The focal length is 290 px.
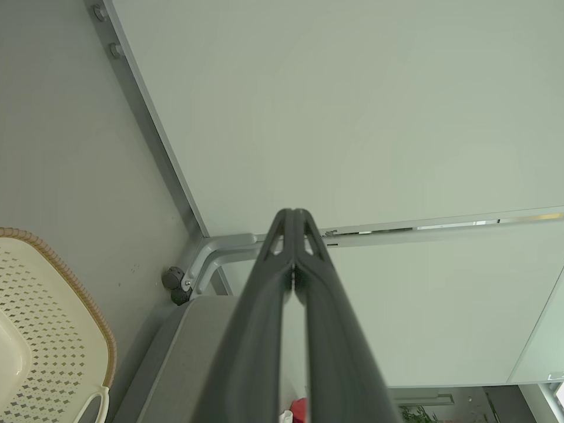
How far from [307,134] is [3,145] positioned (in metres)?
0.595

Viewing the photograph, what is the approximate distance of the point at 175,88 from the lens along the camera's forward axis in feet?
2.251

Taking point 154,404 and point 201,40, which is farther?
point 201,40

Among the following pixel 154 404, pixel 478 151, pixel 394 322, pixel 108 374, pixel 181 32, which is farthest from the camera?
pixel 394 322

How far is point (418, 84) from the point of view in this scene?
623mm

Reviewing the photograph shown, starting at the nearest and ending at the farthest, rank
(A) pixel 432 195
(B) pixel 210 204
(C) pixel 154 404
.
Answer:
(C) pixel 154 404, (A) pixel 432 195, (B) pixel 210 204

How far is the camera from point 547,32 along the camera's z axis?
532mm

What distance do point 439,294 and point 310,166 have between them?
68.7cm

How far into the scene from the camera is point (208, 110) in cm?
71.1

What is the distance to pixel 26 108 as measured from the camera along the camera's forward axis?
48.3 cm

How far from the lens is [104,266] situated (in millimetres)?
629

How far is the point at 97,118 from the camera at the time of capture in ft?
2.085

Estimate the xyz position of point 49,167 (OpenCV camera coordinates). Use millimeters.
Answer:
(-429, -82, 519)

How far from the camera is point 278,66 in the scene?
63.5cm

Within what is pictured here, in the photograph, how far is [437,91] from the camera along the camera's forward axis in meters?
0.629

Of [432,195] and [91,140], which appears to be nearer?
[91,140]

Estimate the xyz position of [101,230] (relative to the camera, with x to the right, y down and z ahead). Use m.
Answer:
(-0.394, 0.042, 0.630)

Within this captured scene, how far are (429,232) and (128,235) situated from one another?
0.848 m

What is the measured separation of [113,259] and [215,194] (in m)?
0.320

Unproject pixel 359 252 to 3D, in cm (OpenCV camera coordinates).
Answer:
(25.9, 13.4, 93.9)

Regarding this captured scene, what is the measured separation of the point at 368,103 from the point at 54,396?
2.613 feet

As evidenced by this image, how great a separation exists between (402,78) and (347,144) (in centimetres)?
19.1

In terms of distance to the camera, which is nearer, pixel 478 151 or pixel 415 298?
pixel 478 151
